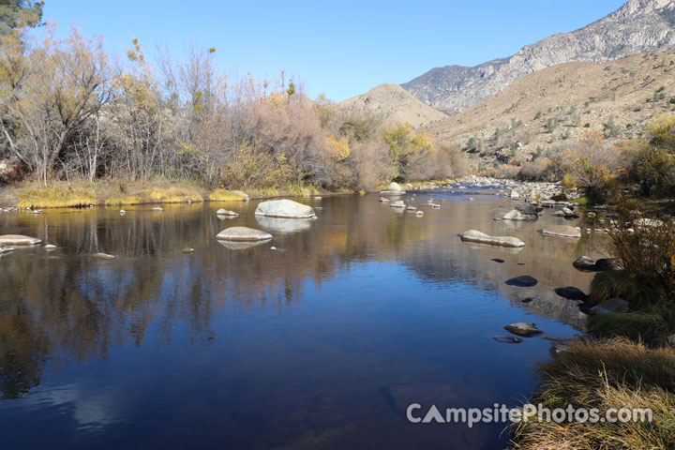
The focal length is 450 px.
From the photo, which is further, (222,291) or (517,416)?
(222,291)

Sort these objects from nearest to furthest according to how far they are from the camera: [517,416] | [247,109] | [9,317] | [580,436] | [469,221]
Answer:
[580,436] < [517,416] < [9,317] < [469,221] < [247,109]

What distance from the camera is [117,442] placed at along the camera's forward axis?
4.26 meters

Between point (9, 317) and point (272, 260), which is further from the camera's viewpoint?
point (272, 260)

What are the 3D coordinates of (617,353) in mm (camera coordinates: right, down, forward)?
(3218, 1482, 5188)

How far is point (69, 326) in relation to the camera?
7109 millimetres

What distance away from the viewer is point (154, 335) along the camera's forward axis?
6.89m

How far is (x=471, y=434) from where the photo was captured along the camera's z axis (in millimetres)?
4562

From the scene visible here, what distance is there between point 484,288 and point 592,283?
7.12ft

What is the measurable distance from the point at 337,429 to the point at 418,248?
1094 cm

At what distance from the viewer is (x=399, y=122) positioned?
192 feet

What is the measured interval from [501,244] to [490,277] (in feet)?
16.6

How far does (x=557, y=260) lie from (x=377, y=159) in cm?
3420

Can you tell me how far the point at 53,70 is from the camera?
25.2 meters

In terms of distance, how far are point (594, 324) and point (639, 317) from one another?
69 centimetres

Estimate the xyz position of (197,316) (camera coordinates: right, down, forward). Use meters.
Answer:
(-2.43, 1.59, 7.82)

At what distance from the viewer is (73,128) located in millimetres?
27406

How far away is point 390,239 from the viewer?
55.7 feet

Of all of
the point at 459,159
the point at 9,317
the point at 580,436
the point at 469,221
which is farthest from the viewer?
the point at 459,159

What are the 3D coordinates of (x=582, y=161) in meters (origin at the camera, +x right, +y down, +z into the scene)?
(17.18, -4.43, 31.61)

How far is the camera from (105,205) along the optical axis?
2562 cm

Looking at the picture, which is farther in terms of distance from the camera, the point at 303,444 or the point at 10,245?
the point at 10,245

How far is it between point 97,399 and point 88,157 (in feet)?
88.1
